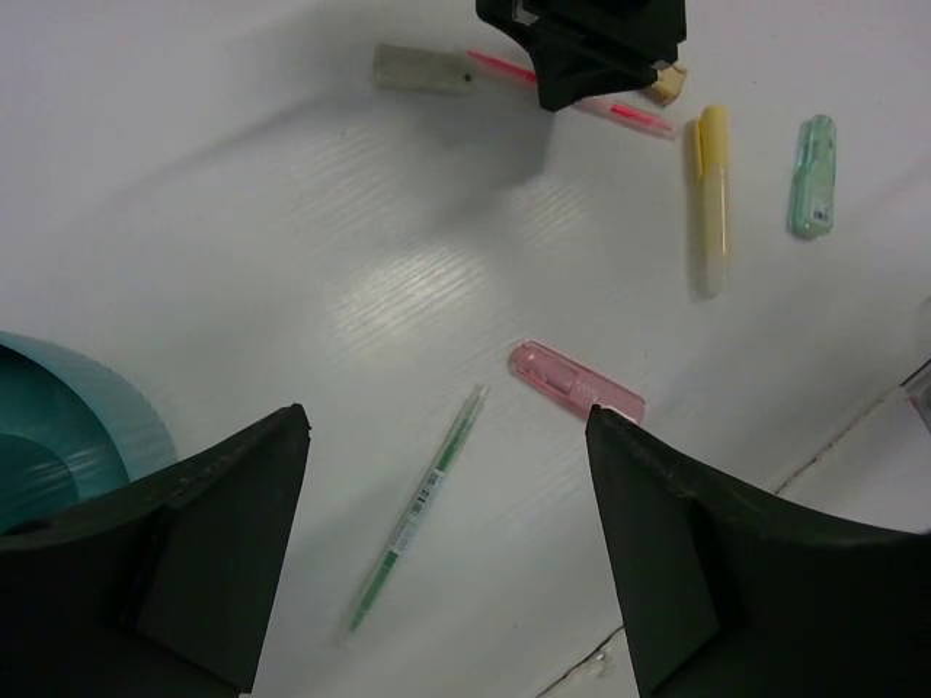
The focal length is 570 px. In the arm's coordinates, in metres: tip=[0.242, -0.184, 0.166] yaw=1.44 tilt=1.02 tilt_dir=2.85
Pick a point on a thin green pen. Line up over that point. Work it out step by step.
Thin green pen: at (457, 435)
Where the gripper would land: (380, 423)
Offset right in the picture ≈ 0.042 m
Offset up in the picture ≈ -0.007 m
Picture right, in the arm's axes = (cos(yaw), sin(yaw)) = (cos(1.44), sin(1.44)) = (0.130, 0.991)
Picture up, in the arm's axes = (-sin(yaw), cos(yaw)) = (-0.991, 0.130)
Move = offset right · picture right + offset up · picture up = 0.042 · (0.130, 0.991) + (-0.007) · (-0.991, 0.130) = (0.012, 0.041) m
Goal = tip + move = (0.242, -0.184) + (0.012, 0.041) = (0.254, -0.143) m
Distance to move = √(0.012² + 0.041²) = 0.043 m
Lined up to begin with (within 0.02 m)? 0.043 ≥ 0.02, so no
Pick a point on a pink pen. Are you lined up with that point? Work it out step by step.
Pink pen: at (570, 384)
Where the gripper would land: (380, 423)
Offset right in the picture ≈ 0.107 m
Offset up in the picture ≈ 0.021 m
Picture right, in the arm's axes = (cos(yaw), sin(yaw)) = (cos(1.44), sin(1.44)) = (0.130, 0.991)
Picture up, in the arm's axes = (-sin(yaw), cos(yaw)) = (-0.991, 0.130)
Move = offset right · picture right + offset up · picture up = 0.107 · (0.130, 0.991) + 0.021 · (-0.991, 0.130) = (-0.007, 0.109) m
Goal = tip + move = (0.242, -0.184) + (-0.007, 0.109) = (0.235, -0.075) m
Distance to move = √((-0.007)² + 0.109²) = 0.109 m
Lined up (within 0.02 m)? 0.109 ≥ 0.02, so no
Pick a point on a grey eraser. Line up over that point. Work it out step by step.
Grey eraser: at (402, 69)
Where the gripper would land: (380, 423)
Offset right in the picture ≈ 0.008 m
Offset up in the picture ≈ 0.198 m
Picture right, in the arm's axes = (cos(yaw), sin(yaw)) = (cos(1.44), sin(1.44)) = (0.130, 0.991)
Picture up, in the arm's axes = (-sin(yaw), cos(yaw)) = (-0.991, 0.130)
Move = offset right · picture right + offset up · picture up = 0.008 · (0.130, 0.991) + 0.198 · (-0.991, 0.130) = (-0.195, 0.034) m
Goal = tip + move = (0.242, -0.184) + (-0.195, 0.034) = (0.047, -0.150) m
Distance to move = √((-0.195)² + 0.034²) = 0.198 m
Lined up to begin with (within 0.02 m)? 0.198 ≥ 0.02, so no
